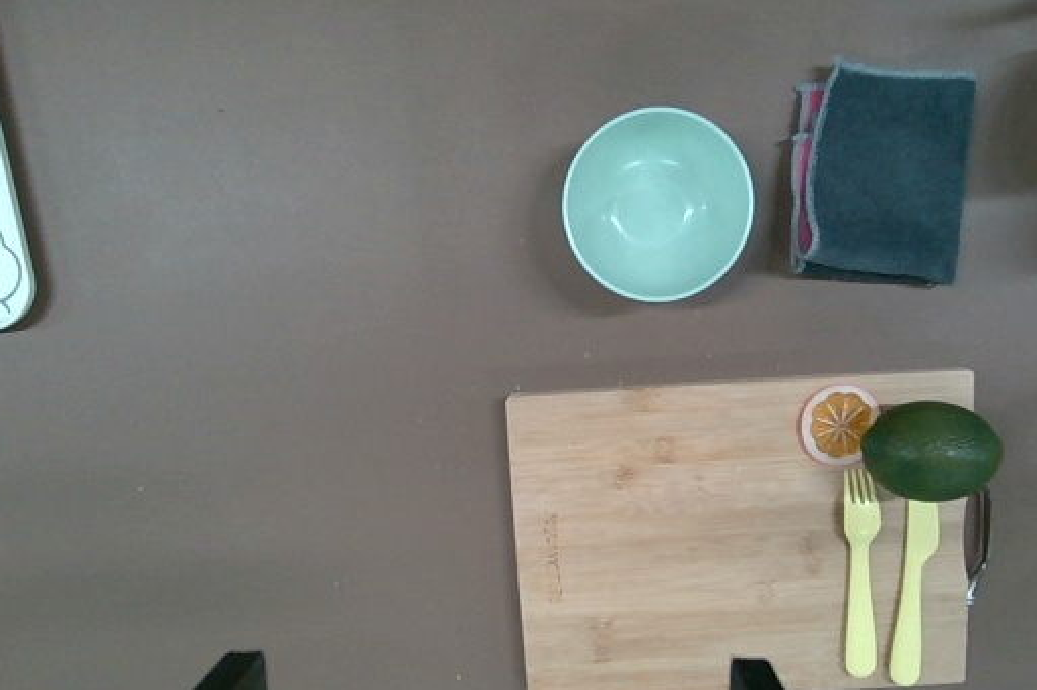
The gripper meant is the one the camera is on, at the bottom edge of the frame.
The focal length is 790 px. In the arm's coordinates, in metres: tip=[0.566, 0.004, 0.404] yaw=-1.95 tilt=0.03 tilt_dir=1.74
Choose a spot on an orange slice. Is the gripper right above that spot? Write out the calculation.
Orange slice: at (839, 412)
Going straight down, the gripper lands at: (551, 401)
Offset right in the picture ≈ 0.201 m
Offset up in the picture ≈ -0.009 m
Picture right, in the arm's axes = (cos(yaw), sin(yaw)) = (cos(-1.95), sin(-1.95)) = (-0.370, -0.929)
Picture up, in the arm's axes = (-sin(yaw), cos(yaw)) = (0.929, -0.370)
Move = offset right × picture right + offset up × picture up = 0.201 × (-0.370, -0.929) + (-0.009) × (0.929, -0.370) = (-0.083, -0.183) m
Goal = tip + move = (0.566, 0.004) + (-0.083, -0.183) = (0.483, -0.179) m
Length of the move = √((-0.083)² + (-0.183)²) = 0.201 m
Lined up (within 0.02 m)? 0.201 ≥ 0.02, so no
